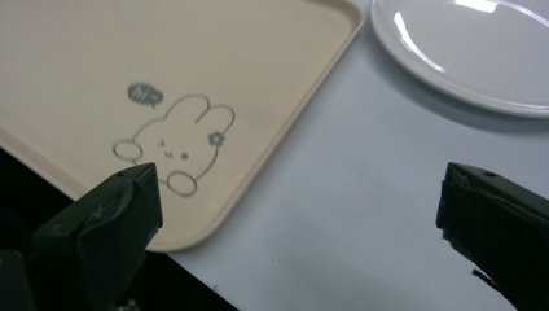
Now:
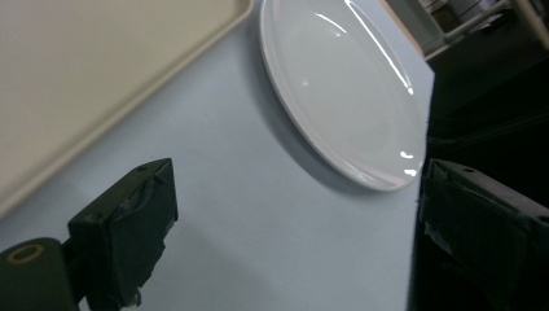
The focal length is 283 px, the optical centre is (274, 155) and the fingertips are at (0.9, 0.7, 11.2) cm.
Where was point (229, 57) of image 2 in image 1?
[359, 61]
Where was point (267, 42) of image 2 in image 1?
[385, 35]
